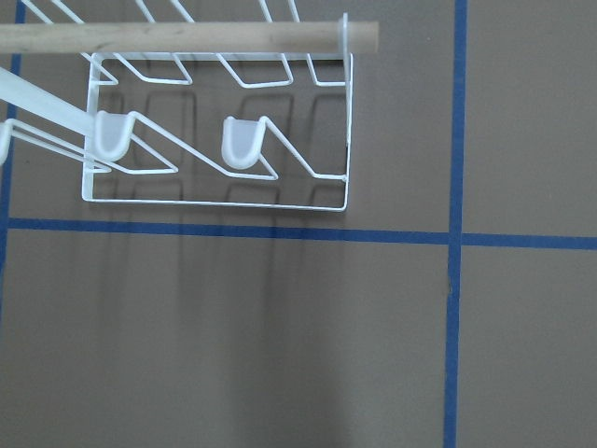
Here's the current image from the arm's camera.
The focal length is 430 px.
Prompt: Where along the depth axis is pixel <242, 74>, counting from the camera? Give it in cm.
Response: 37.0

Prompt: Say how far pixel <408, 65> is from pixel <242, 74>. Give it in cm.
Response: 14.0

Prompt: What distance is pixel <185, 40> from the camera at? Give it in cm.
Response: 19.7

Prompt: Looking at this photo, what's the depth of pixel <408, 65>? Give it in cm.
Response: 35.8

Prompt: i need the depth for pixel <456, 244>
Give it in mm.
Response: 348

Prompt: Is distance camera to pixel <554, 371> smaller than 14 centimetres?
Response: No.

